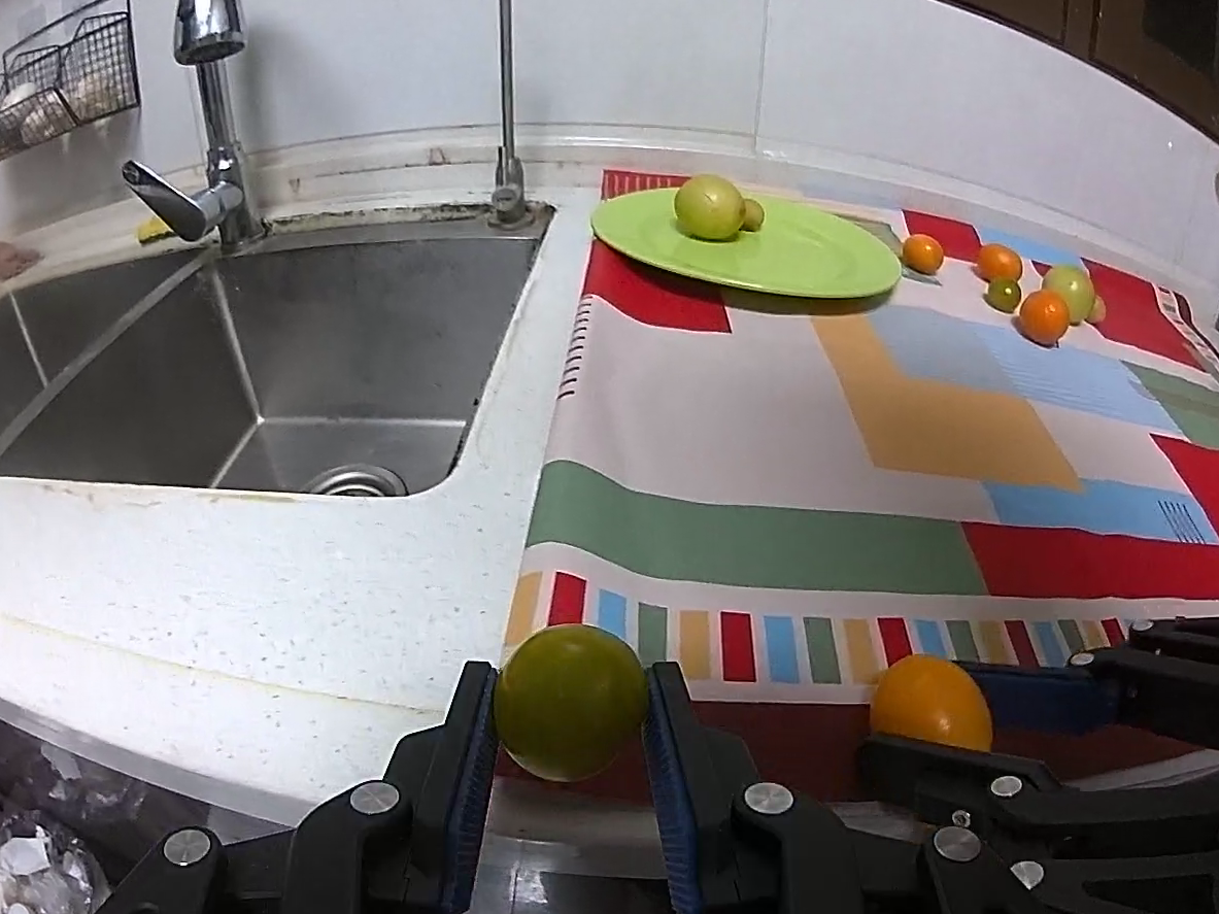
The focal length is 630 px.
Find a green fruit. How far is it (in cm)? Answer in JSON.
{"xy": [570, 703], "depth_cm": 10.5}
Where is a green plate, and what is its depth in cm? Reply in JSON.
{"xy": [794, 258], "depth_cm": 40.6}
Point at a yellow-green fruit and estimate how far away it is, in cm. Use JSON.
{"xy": [707, 206], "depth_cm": 39.4}
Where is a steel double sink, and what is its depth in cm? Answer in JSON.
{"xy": [331, 356], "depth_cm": 57.2}
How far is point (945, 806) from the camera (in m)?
0.108
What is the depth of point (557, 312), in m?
0.340
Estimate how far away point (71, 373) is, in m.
0.363
